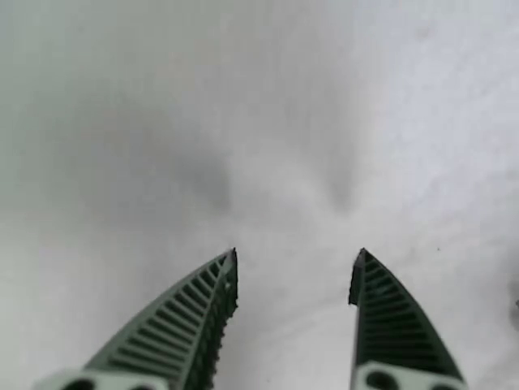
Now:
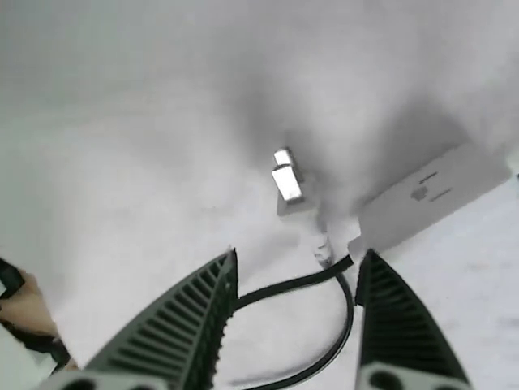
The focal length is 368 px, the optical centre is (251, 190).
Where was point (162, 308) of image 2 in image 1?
on the gripper
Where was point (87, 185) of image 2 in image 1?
[310, 349]
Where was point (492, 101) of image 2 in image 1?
out of view
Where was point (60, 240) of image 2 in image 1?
out of view
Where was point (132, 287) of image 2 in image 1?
out of view
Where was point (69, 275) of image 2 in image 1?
out of view
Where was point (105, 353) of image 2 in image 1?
on the gripper
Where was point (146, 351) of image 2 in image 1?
on the gripper
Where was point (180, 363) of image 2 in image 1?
on the gripper
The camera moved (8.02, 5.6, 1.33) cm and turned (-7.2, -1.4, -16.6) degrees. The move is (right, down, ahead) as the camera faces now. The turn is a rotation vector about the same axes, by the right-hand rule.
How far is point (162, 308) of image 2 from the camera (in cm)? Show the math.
In image 1: it moves with the camera, so can't triangulate
Depth by eye ≈ 9.6 cm
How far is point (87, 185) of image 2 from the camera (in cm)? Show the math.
In image 1: (310, 349)
Lens distortion: small
Without the rotation = (310, 349) rotated by (7.2, 1.4, 16.6) degrees = (277, 308)
Shift in x = 277 − 87 = 190 px
Pixels from centre = 277 − 251 = 26 px
Depth = (focal length × move right − pixels from centre × move ahead) ÷ shift = (368 × 8.02 − 26 × 1.33) ÷ 190 = (2951.36 − 34.58) ÷ 190 = 2916.78 ÷ 190 = 15.4 cm
